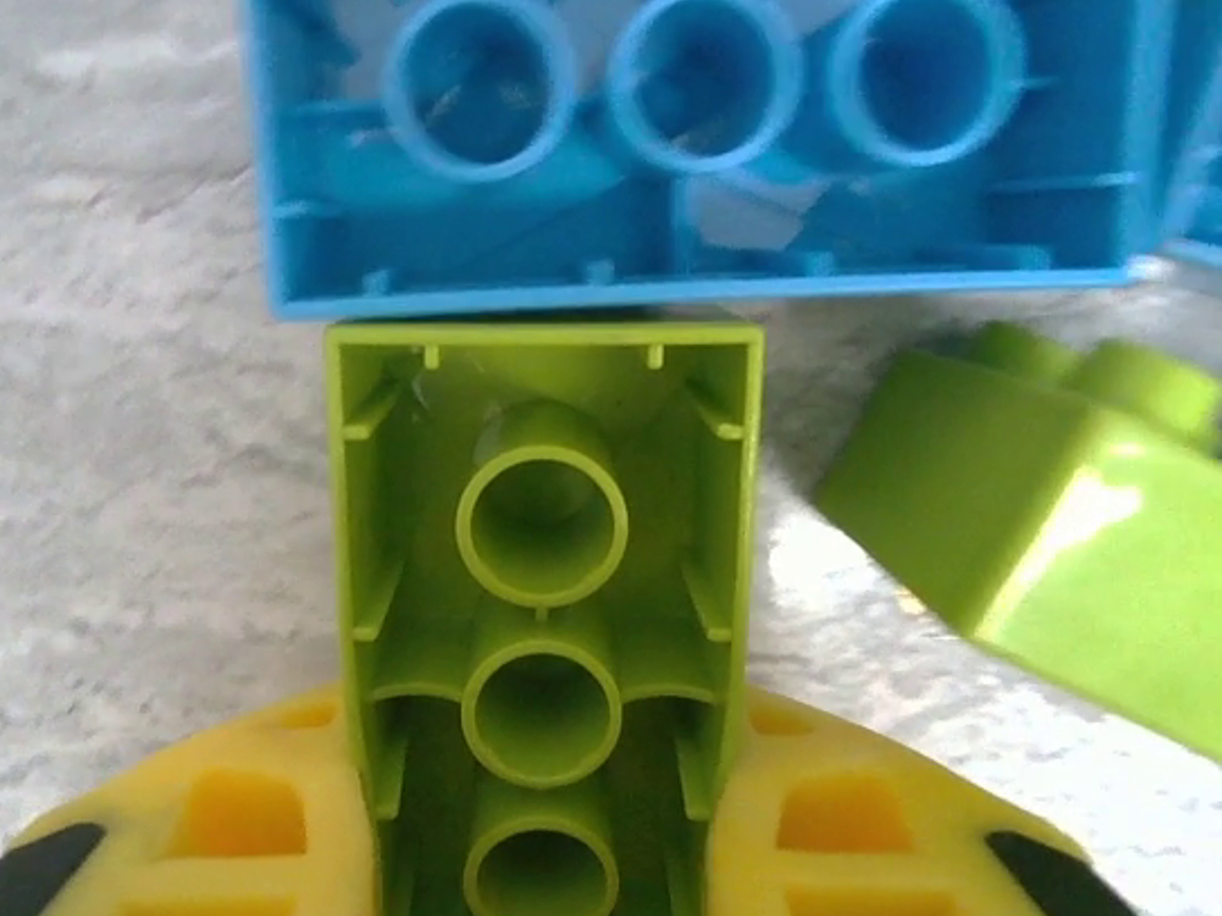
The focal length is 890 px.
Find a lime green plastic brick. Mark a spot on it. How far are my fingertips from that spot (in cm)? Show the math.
Where the fingertips would meet: at (538, 738), depth ≈ 9.3 cm
Lime green plastic brick: at (1043, 489), depth ≈ 6.0 cm
Ahead = object depth - fingertip depth = 6.0 - 9.3 = -3.3 cm
Right of the fingertips ≈ 3.4 cm
Down from the fingertips ≈ -2.9 cm
Distance = √(ahead² + right² + down²) = √((-3.3)² + 3.4² + (-2.9)²) = 5.6 cm
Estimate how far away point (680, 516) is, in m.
0.08
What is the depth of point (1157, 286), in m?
0.09
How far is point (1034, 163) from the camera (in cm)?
7.3
